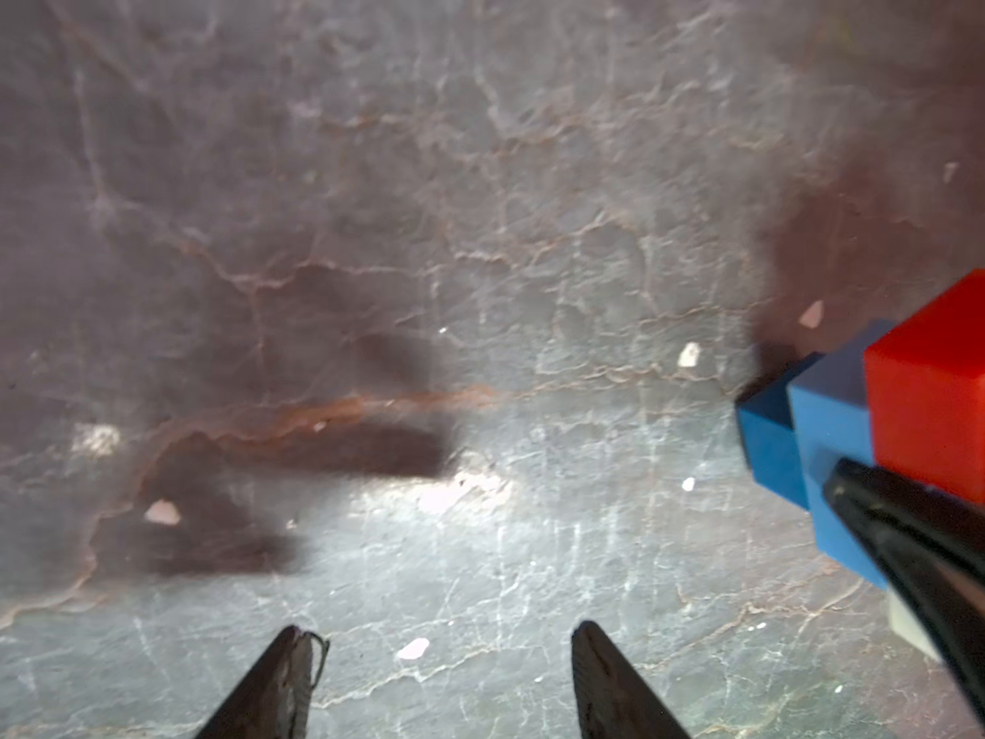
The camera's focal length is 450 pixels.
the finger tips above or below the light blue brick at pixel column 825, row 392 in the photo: Below
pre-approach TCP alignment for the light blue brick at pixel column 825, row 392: Right by 96 millimeters / up by 39 millimeters
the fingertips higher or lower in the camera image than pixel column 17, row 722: Higher
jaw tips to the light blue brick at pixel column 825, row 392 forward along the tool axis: 37 millimeters
